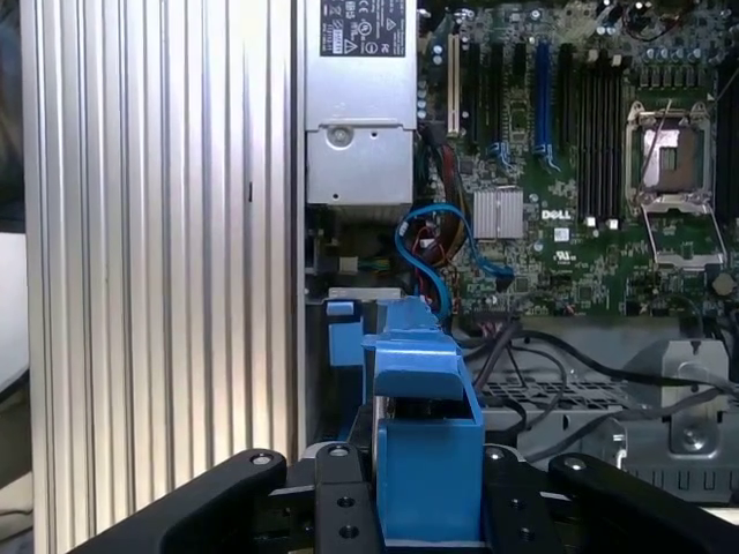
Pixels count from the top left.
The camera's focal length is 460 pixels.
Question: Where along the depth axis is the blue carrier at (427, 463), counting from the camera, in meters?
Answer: Around 0.099 m.

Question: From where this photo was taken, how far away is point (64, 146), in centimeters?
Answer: I'd say 42.7 cm.

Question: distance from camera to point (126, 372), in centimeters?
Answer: Close to 43.2 cm.

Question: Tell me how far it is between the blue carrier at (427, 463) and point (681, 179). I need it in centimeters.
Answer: It comes to 43.2 cm.

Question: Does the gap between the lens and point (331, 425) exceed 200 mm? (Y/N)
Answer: Y

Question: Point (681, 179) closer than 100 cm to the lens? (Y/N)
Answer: Y

